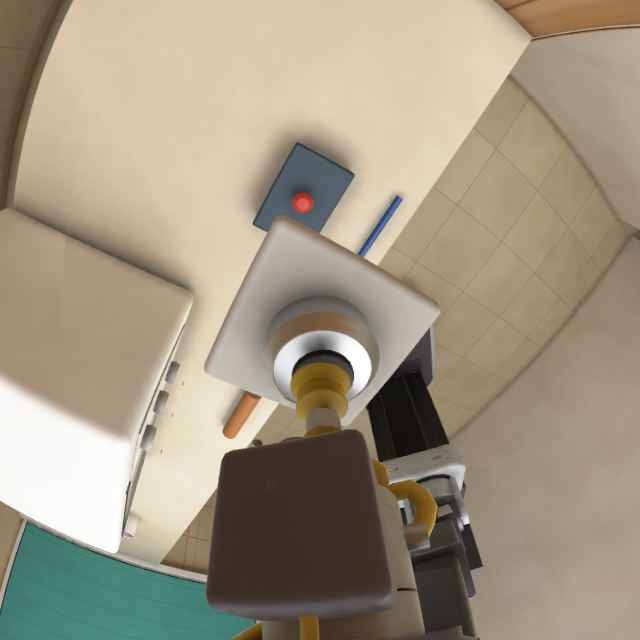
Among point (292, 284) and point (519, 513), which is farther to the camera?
point (519, 513)

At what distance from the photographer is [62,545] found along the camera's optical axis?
131.1 cm

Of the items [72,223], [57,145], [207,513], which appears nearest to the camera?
[57,145]

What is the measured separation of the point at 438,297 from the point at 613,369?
3.910 feet

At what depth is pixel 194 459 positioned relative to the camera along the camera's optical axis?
82.2 centimetres

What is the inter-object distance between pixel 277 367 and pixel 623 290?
7.599 feet

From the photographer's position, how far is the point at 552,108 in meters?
1.00

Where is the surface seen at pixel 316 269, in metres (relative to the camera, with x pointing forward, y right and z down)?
(0.138, -0.001, -0.021)

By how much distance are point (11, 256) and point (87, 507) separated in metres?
0.41

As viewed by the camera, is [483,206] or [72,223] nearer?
[72,223]

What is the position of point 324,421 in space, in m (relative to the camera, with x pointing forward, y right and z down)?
(0.110, 0.002, 0.035)

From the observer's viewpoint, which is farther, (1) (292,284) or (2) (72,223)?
(2) (72,223)

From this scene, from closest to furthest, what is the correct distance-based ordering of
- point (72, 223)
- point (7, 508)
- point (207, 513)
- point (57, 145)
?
point (57, 145), point (72, 223), point (7, 508), point (207, 513)

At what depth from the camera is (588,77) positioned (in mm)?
622

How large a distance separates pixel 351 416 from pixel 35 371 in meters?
0.34

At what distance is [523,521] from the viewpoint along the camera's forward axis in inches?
58.18

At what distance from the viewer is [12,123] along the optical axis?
87.1 centimetres

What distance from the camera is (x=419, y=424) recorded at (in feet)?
4.26

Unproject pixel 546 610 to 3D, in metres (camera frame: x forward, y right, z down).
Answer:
(0.994, 1.252, 1.605)

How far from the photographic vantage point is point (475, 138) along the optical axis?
1191mm

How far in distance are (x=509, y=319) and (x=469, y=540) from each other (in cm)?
133.0

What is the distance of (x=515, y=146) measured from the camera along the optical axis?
47.32 inches

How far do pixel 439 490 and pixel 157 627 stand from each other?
6.651ft
